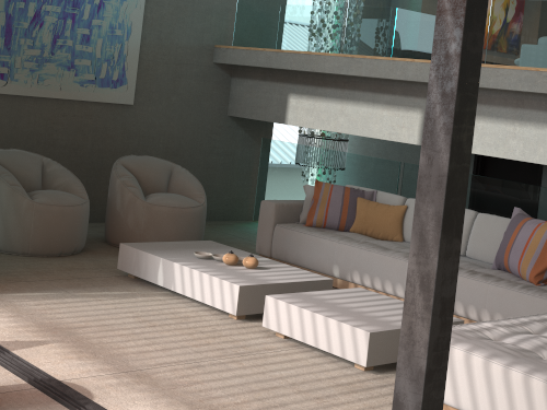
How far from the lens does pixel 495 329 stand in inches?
213

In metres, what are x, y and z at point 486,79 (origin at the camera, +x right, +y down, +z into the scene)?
(1.76, -1.04, 7.97)

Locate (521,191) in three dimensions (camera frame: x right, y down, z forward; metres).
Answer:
(2.20, -0.12, 8.68)

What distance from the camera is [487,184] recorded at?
8.94 m

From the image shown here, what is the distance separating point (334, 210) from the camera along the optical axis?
8484 mm

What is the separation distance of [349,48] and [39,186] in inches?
128

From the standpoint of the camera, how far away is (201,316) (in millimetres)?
6633

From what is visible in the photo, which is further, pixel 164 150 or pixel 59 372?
pixel 164 150

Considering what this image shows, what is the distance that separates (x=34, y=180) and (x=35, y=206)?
0.54 m

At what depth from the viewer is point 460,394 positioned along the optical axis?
4.96m

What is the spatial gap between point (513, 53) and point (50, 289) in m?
4.17

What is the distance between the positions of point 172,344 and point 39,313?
0.95 m

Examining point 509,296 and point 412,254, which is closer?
point 412,254

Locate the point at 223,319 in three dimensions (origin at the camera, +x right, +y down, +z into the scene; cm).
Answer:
(-33, 76, 661)

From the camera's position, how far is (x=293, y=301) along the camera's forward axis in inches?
247

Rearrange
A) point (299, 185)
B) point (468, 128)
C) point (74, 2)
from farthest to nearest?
point (299, 185)
point (74, 2)
point (468, 128)

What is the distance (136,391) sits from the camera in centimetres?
497

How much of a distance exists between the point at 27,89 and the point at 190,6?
212 centimetres

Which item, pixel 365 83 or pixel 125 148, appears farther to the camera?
pixel 125 148

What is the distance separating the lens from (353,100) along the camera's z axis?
9458mm

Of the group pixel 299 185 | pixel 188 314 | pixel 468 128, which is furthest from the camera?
pixel 299 185

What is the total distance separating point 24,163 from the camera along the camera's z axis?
830 centimetres

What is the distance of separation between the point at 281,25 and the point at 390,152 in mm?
2170
